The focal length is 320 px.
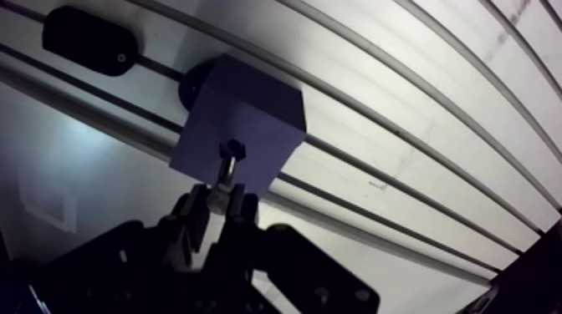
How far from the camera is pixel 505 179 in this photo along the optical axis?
314mm

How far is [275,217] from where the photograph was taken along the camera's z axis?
0.337 m

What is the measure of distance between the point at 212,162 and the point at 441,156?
0.234 meters

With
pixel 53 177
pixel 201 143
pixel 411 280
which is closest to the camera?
pixel 201 143

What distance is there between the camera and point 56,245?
1.297ft

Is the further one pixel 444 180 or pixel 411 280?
pixel 411 280

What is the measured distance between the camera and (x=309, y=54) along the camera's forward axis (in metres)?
0.247

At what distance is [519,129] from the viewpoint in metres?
0.274

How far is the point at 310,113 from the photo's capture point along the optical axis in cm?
27.8

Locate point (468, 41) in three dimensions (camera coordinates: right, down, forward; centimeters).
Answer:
(16.7, -10.9, 22.8)

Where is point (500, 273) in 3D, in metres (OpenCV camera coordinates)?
(0.388, 0.188, 0.435)

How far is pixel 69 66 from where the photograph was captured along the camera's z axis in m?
0.250

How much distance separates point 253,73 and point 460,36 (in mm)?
181

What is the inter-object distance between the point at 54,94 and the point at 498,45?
43.6cm

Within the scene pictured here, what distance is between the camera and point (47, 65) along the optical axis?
254 mm

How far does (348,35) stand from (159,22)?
156 millimetres

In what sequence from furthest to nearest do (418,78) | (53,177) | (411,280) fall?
(411,280) → (53,177) → (418,78)

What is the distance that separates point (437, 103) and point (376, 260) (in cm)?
21.0

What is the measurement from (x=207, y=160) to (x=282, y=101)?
0.068m

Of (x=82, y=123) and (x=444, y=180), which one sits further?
(x=444, y=180)

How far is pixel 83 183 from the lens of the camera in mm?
319

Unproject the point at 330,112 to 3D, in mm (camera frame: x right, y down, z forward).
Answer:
(47, -47, 277)
